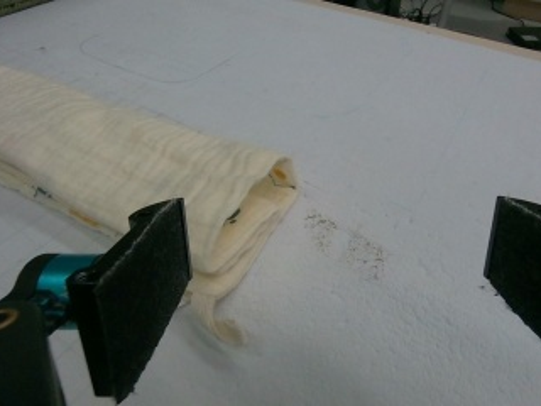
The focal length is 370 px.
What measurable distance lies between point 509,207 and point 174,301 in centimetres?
8.4

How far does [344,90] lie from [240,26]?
161 mm

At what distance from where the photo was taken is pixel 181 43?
36.4cm

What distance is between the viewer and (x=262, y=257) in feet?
0.614

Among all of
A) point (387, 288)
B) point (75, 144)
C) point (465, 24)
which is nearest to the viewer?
point (387, 288)

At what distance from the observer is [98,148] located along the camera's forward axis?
213 mm

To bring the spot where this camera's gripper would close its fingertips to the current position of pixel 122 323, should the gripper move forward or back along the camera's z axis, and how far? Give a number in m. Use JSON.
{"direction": "back", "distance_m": 0.042}

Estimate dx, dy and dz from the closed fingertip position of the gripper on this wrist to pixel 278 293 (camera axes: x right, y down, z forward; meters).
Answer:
(-0.014, 0.036, 0.062)

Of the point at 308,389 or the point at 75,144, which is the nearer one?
the point at 308,389

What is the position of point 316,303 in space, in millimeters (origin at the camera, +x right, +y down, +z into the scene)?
(22, 46, 168)

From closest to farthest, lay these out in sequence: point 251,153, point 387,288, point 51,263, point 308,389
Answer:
point 51,263
point 308,389
point 387,288
point 251,153

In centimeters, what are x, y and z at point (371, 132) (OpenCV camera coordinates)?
(7.2, -5.0, 25.6)

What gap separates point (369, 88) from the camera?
0.296 metres

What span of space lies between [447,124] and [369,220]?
4.58 inches

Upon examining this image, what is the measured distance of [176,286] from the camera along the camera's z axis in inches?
3.65

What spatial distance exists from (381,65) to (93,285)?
1.052ft

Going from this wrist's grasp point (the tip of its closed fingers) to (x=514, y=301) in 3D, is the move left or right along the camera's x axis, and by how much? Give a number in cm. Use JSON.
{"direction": "right", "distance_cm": 4.0}

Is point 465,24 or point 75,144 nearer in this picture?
point 75,144

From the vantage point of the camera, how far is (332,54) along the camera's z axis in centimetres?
33.8

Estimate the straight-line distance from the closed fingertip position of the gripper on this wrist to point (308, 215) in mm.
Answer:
94

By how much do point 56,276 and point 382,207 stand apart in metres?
0.170

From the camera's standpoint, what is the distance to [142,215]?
0.294 ft

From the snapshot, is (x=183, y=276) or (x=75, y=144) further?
(x=75, y=144)

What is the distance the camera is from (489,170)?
0.225 m

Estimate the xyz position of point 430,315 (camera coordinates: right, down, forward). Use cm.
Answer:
(7.2, 5.1, 16.1)

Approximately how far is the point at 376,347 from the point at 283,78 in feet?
0.763

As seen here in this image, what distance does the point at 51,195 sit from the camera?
21.2cm
